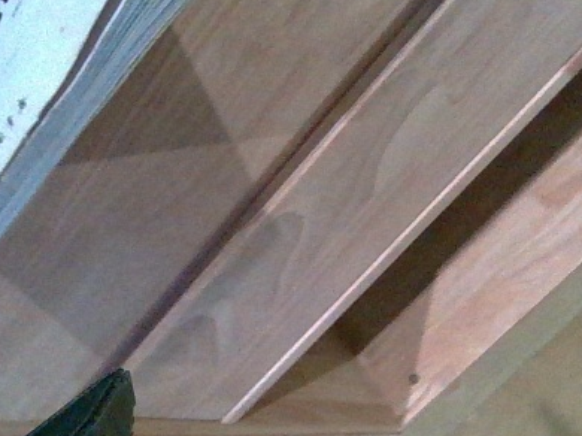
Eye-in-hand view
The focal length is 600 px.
Operator: What's the remaining forward stroke to the white paperback? Use millimetres.
Robot: ~138 mm.
Operator: Tell me whether the white paperback is left or right of the end effector.
Robot: Left.
Operator: Up or down, in the image from the gripper's camera, to point the fingers at the white paperback?
Robot: Up.
